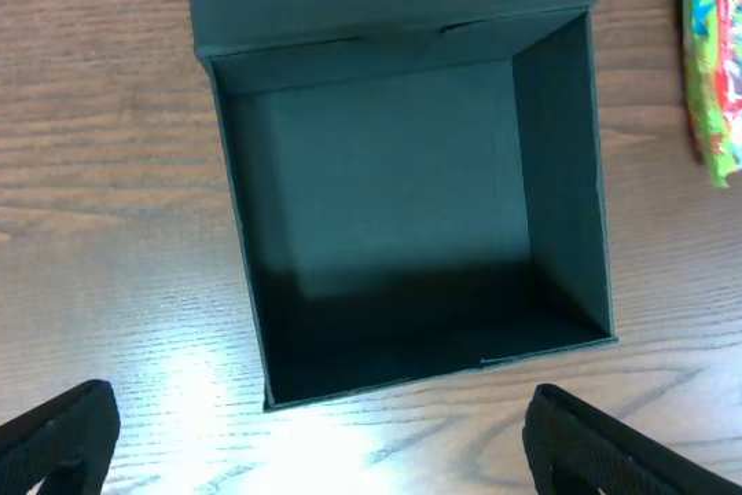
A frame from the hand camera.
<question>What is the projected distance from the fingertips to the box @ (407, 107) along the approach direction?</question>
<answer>Approximately 0.237 metres</answer>
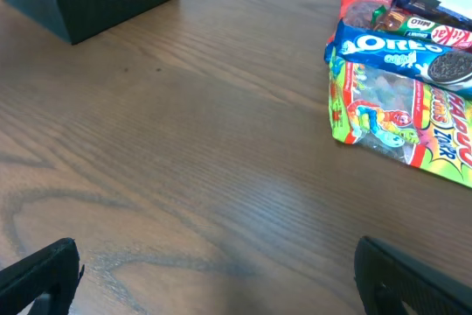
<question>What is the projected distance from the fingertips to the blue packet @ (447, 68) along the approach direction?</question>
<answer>Approximately 0.242 metres</answer>
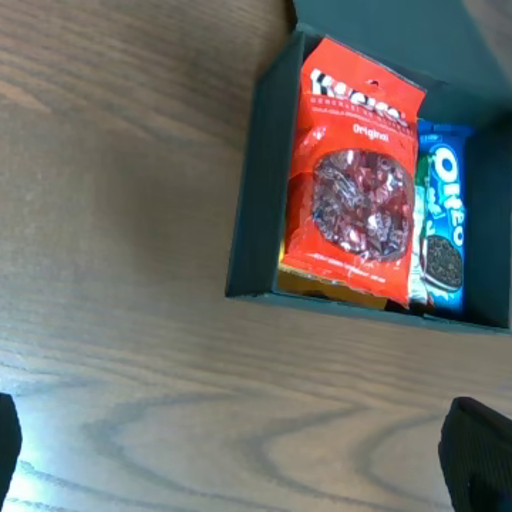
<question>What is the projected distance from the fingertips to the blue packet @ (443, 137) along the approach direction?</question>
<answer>Approximately 0.331 metres</answer>
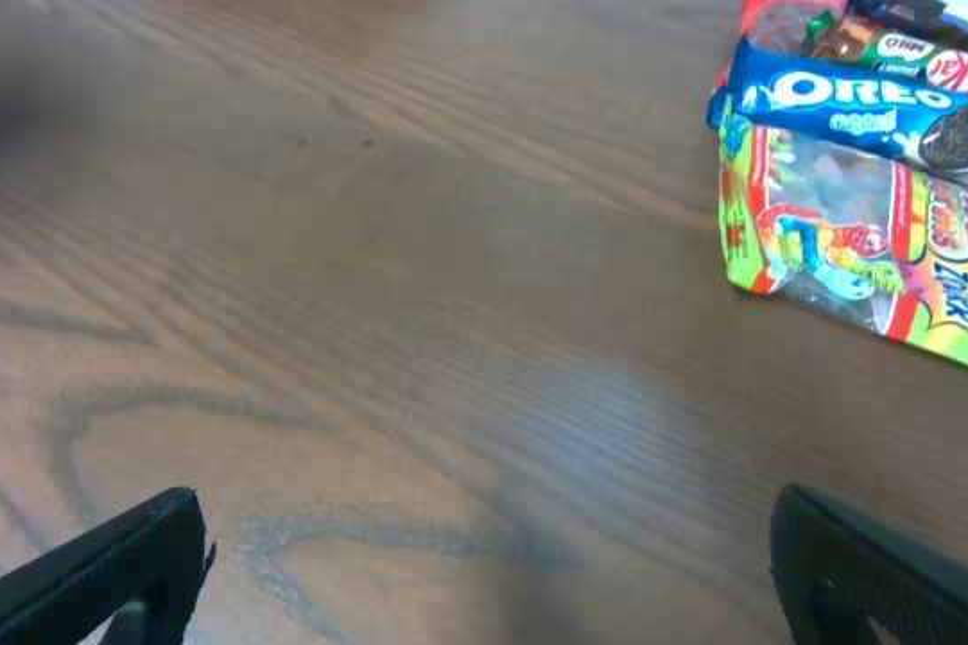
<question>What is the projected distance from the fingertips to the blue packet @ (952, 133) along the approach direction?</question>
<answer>Approximately 0.244 metres</answer>
